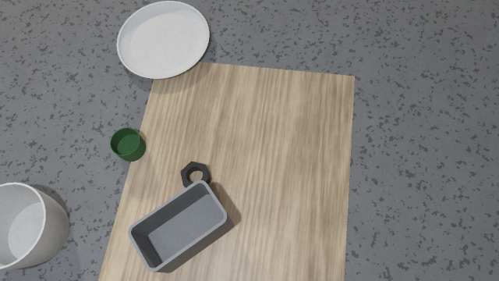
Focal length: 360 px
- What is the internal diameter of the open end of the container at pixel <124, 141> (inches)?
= 1.7
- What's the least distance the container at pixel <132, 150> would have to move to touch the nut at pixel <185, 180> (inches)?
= 2.9
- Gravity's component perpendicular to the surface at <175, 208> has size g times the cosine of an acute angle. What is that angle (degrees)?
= 90
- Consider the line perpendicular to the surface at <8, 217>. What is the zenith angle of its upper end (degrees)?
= 78
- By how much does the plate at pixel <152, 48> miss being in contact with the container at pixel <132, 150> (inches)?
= 3.9
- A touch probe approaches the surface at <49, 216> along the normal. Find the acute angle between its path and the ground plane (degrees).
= 1
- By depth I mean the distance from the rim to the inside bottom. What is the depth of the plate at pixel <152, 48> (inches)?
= 0.4
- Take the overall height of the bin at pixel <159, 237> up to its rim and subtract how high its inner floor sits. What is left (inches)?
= 2.6
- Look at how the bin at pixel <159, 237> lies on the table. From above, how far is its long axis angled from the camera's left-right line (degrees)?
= 35
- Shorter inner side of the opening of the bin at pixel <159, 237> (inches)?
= 2.3
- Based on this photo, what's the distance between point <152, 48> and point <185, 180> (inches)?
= 10.3
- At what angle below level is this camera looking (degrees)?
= 68
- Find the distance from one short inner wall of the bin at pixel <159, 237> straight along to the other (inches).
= 4.3
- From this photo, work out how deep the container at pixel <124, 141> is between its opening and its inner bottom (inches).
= 0.9
